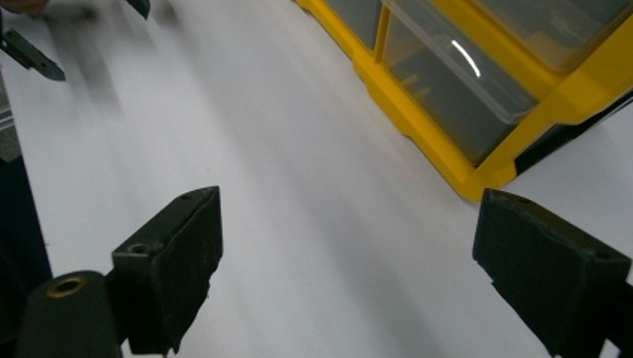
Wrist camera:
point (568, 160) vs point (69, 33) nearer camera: Point (568, 160)
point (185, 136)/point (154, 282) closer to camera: Point (154, 282)
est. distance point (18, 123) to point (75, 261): 153 millimetres
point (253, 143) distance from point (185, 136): 60 millimetres
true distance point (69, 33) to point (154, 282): 390 millimetres
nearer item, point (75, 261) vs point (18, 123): Point (75, 261)
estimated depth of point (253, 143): 273 millimetres
